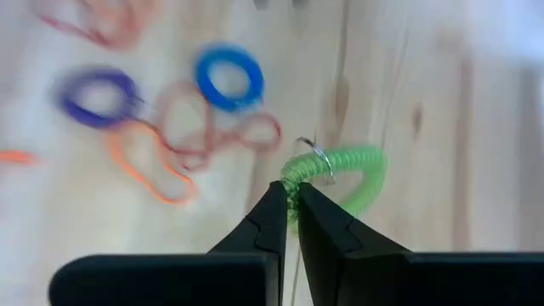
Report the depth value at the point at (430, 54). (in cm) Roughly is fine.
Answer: Around 24 cm.
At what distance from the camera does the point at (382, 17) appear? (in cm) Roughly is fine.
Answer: Around 24 cm.
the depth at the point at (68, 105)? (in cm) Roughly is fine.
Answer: Around 20 cm.
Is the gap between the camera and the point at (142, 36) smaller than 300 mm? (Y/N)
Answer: Y.
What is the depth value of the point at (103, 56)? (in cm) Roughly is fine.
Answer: Around 21 cm.
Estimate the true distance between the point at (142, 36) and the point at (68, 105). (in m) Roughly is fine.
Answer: Around 0.08 m.
